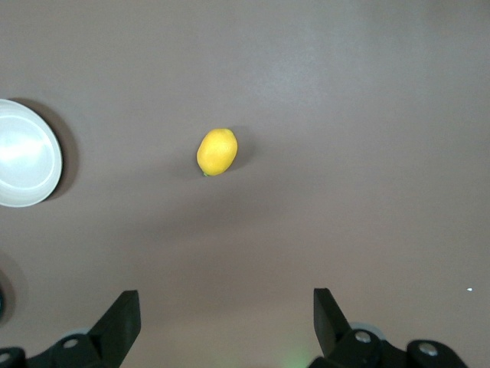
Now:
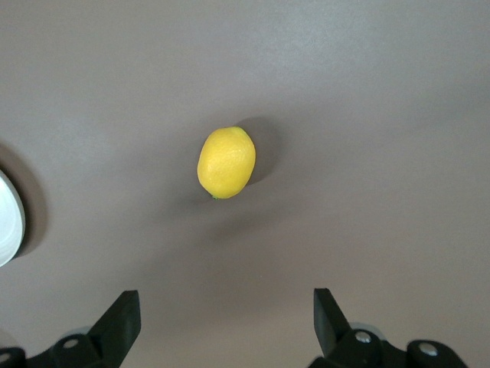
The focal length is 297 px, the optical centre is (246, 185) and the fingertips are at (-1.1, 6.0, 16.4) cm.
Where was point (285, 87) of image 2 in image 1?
[263, 110]
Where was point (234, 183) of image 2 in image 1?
[221, 164]
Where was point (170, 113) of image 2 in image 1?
[184, 112]
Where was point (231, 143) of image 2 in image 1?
[223, 138]
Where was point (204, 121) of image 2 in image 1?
[205, 122]
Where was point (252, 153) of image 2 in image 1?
[235, 147]
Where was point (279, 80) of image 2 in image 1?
[259, 105]
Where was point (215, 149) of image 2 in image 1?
[212, 140]
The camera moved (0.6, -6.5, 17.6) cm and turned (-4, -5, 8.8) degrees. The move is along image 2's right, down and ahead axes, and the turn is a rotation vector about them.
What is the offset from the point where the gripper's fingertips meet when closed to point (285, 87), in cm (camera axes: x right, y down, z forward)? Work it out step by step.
Same point in image 1: (263, 110)
Lens distortion: small
Corrected for the turn = (263, 110) rotated by (4, 5, -8.8) degrees = (276, 83)
Shift in x = 276 - 285 = -9 px, too small to triangulate
Estimated depth ≈ 34.5 cm
Right of the camera = (x - centre x) * depth / focal length = (285 - 246) * 34.5 / 297 = 4.5 cm
Down from the camera = (y - centre y) * depth / focal length = (87 - 185) * 34.5 / 297 = -11.4 cm
Offset = (right, down, depth) - fingertips = (4.5, -11.4, 34.5) - (-1.1, 6.0, 16.4) = (5.6, -17.4, 18.1) cm
Would the fingertips close on that exact spot? no
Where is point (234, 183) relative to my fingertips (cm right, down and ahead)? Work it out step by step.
Same point in image 1: (221, 164)
Lens distortion: small
Corrected for the turn = (221, 164) rotated by (4, 5, -8.8) degrees = (242, 145)
Shift in y = 145 - 183 = -38 px
Pixels from centre = 145 - 185 = -40 px
Depth = (focal length * move down - pixels from centre * move ahead) / shift = (297 * (-6.5) - (-40) * 17.6) / (-38) = (-1930.5 - (-704)) / (-38) = -1226.5 / (-38) = 32.3 cm
Right of the camera = (x - centre x) * depth / focal length = (234 - 246) * 32.3 / 297 = -1.3 cm
Down from the camera = (y - centre y) * depth / focal length = (183 - 185) * 32.3 / 297 = -0.2 cm
Offset = (right, down, depth) - fingertips = (-1.3, -0.2, 32.3) - (-1.1, 6.0, 16.4) = (-0.2, -6.2, 15.9) cm
Would the fingertips close on that exact spot? no
